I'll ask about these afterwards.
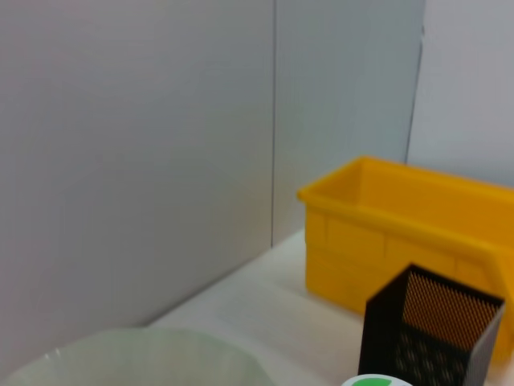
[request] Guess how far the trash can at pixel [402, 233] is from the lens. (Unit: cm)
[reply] 43.2 centimetres
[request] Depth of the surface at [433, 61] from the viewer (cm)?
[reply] 84.2 centimetres
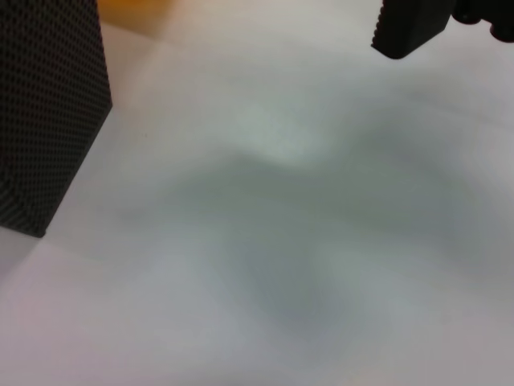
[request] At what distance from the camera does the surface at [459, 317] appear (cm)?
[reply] 20.7 centimetres
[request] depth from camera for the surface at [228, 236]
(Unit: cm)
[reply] 20.7 centimetres
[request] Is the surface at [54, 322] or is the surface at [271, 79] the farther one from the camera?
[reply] the surface at [271, 79]
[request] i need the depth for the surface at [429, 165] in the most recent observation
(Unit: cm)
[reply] 23.7 centimetres
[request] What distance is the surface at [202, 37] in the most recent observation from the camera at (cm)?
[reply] 25.0 centimetres
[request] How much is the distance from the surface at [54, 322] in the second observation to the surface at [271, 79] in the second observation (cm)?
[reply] 14.7 centimetres
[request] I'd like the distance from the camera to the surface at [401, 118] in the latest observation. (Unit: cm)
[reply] 24.7 centimetres
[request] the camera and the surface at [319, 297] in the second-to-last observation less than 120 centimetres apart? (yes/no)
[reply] yes
